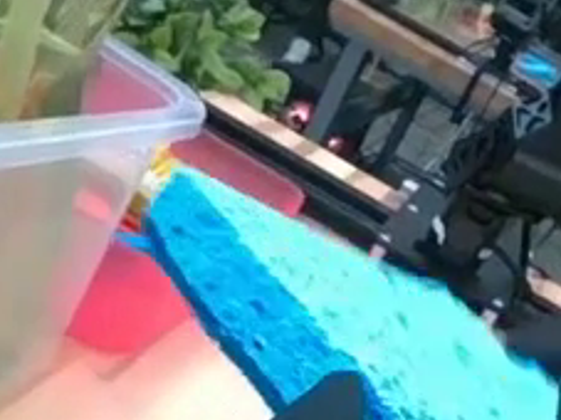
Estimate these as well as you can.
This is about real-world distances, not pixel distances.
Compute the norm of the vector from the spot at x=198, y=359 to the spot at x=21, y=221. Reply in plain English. About 182 millimetres.
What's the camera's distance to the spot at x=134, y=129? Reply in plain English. That's 298 millimetres.
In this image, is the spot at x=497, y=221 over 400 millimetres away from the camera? yes
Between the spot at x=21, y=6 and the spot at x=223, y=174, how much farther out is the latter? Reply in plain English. The spot at x=223, y=174 is farther by 279 millimetres.
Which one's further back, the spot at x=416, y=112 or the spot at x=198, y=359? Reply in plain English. It's the spot at x=416, y=112.
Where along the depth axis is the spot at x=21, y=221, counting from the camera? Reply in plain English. 294 millimetres or so.
